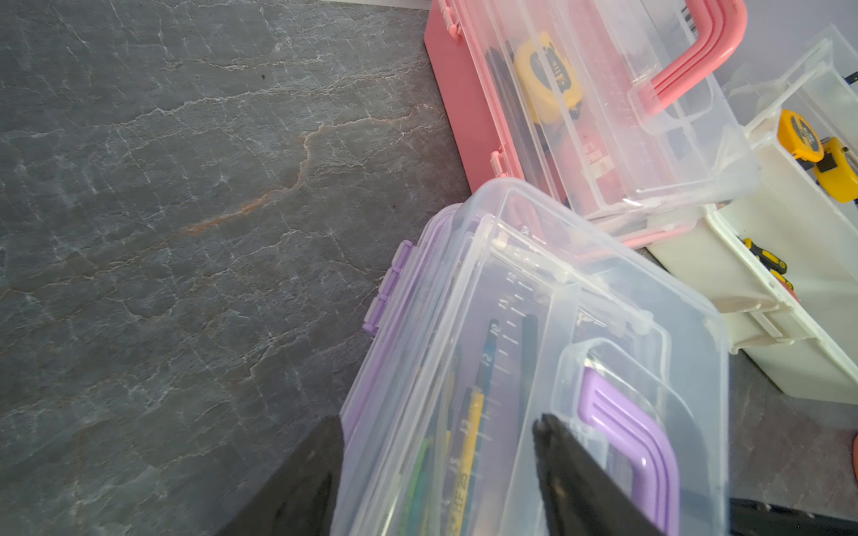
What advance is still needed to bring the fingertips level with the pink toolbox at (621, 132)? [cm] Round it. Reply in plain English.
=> In the pointing direction, the distance still to close between the jaws and the pink toolbox at (621, 132) is 12 centimeters.
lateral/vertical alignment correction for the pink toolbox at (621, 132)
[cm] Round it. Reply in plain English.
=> Lining up the fingers on the pink toolbox at (621, 132) means moving them 11 centimeters to the right and 7 centimeters up.
